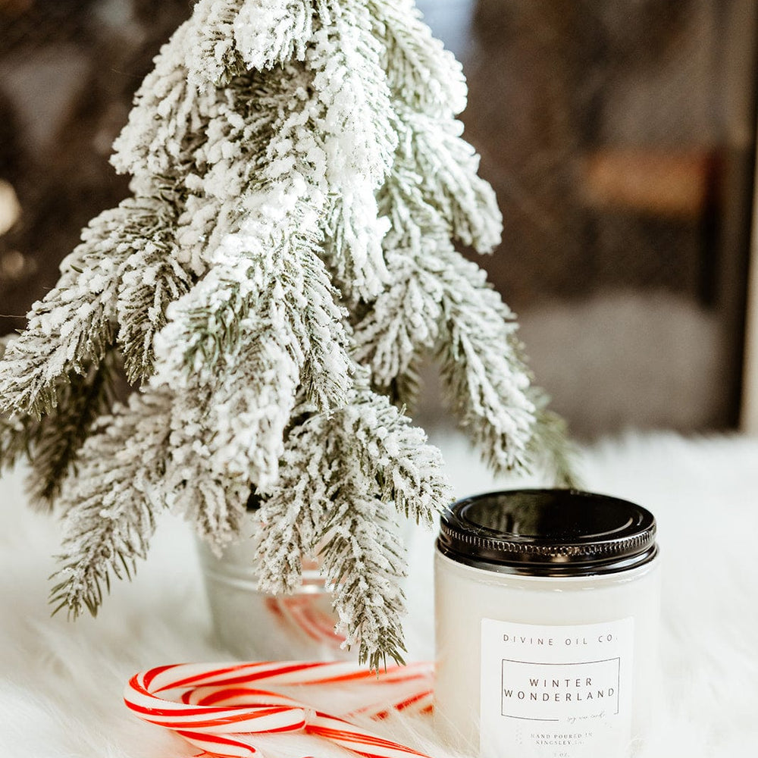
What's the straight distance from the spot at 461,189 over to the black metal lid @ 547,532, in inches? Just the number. 5.2
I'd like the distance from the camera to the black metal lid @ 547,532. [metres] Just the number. 0.427
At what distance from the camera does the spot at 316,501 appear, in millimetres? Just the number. 424
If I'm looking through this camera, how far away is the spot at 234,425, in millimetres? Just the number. 363
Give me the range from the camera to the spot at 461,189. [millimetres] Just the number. 478
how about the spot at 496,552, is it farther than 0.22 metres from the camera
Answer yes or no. yes
